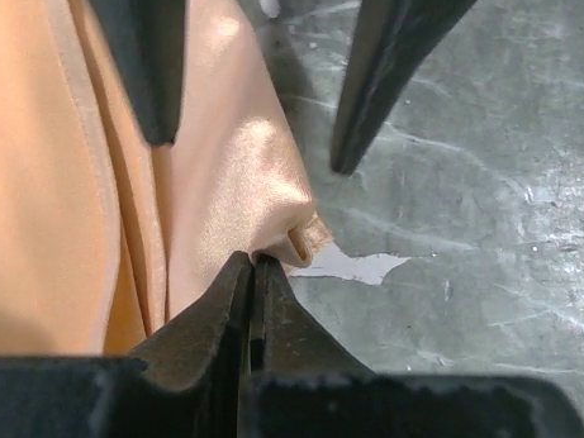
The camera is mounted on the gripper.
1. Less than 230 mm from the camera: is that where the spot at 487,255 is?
yes
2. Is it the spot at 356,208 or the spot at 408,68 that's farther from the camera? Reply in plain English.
Farther: the spot at 356,208
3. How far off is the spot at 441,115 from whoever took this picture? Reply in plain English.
165 mm, roughly.
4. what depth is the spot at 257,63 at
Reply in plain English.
The camera is 162 mm from the spot at 257,63.
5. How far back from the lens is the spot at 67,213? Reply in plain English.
It's 184 mm away.
